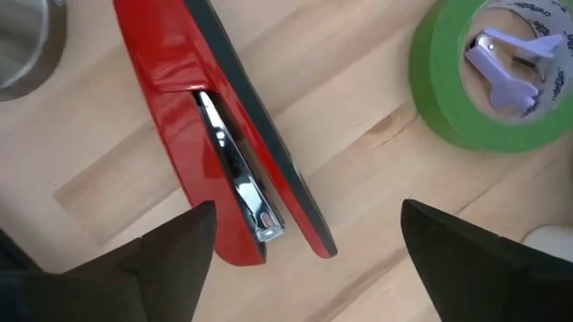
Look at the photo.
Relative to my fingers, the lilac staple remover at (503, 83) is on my right.
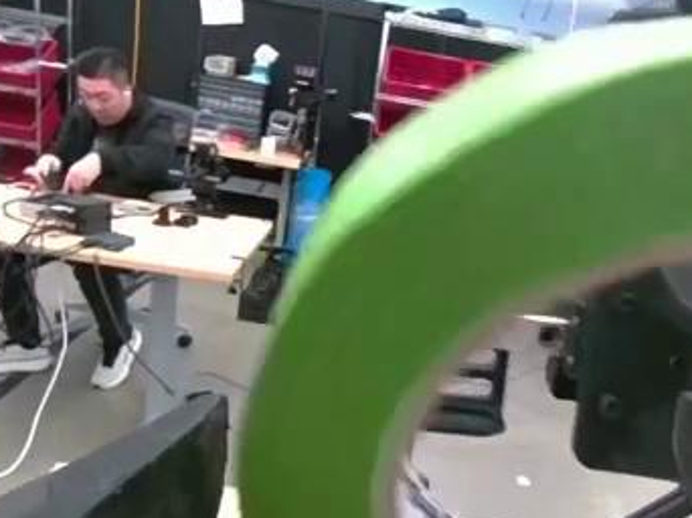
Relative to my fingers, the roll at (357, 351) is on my left.
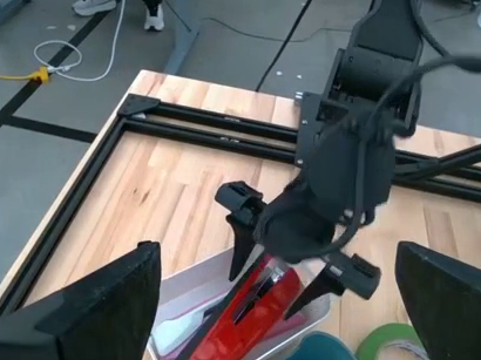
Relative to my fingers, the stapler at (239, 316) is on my left.
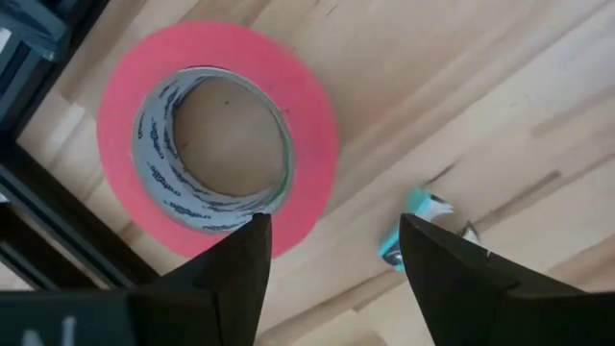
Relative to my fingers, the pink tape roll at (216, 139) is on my left.
